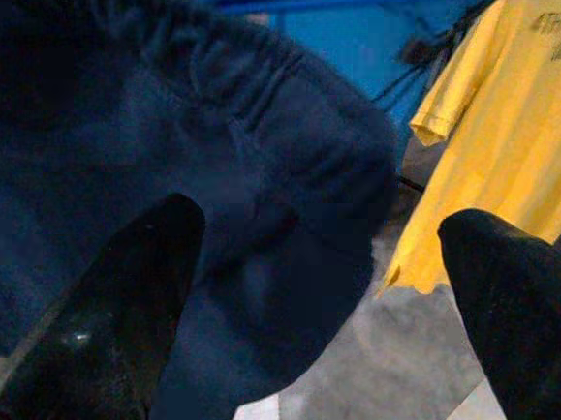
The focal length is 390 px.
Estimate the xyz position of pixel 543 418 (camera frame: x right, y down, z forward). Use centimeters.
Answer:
(4.3, 3.4, 6.1)

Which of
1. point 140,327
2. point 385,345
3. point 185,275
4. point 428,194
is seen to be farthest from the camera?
point 385,345

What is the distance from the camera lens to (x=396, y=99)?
845 millimetres

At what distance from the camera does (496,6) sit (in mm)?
482

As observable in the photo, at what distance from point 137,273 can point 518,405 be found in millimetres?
71

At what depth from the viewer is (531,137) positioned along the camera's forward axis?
61.3 cm

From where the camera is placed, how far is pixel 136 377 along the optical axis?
0.219ft

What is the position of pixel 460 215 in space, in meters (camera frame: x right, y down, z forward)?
(0.046, 0.001, 0.097)

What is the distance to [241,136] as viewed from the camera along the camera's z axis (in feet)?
0.341

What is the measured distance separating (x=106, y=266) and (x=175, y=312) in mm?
21

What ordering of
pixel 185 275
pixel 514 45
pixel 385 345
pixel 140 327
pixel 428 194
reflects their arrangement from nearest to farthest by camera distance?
1. pixel 140 327
2. pixel 185 275
3. pixel 514 45
4. pixel 428 194
5. pixel 385 345

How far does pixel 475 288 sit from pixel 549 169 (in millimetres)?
715

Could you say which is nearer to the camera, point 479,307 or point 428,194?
point 479,307

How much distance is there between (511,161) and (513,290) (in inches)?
25.98

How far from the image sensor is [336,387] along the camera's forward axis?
80.1 centimetres

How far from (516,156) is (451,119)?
0.181 m

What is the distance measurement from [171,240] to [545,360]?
70mm

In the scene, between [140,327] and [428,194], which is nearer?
[140,327]

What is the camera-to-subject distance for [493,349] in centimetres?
7.6

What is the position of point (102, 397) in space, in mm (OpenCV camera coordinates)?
(-28, 29, 61)

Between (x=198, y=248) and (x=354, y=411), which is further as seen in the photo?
(x=354, y=411)

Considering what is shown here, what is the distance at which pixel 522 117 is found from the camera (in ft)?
1.903

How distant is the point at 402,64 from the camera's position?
800mm
